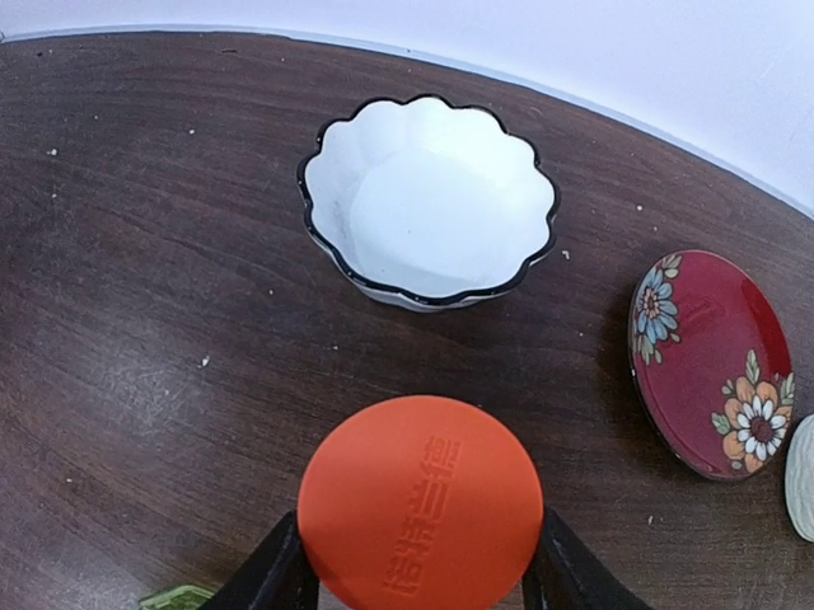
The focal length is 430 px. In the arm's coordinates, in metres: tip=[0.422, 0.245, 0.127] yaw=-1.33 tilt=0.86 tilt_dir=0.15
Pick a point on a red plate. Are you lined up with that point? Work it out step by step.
Red plate: pixel (710, 362)
Going straight down, the gripper lands at: (420, 532)
Gap right in the picture ≈ 0.205 m
Gap up in the picture ≈ 0.073 m
Picture right, in the arm's axes = (cos(yaw), sin(yaw)) = (cos(-1.33), sin(-1.33)) = (0.238, -0.971)
Picture up, in the arm's axes = (-sin(yaw), cos(yaw)) = (0.971, 0.238)
Move = gap right × picture right + gap up × picture up = 0.205 × (0.238, -0.971) + 0.073 × (0.971, 0.238) = (0.120, -0.182) m
New position = tip + move = (0.422, 0.245) + (0.120, -0.182) = (0.542, 0.063) m
Length of the move = √(0.120² + (-0.182)²) = 0.218 m
Lined up (within 0.02 m)? 0.218 ≥ 0.02, so no
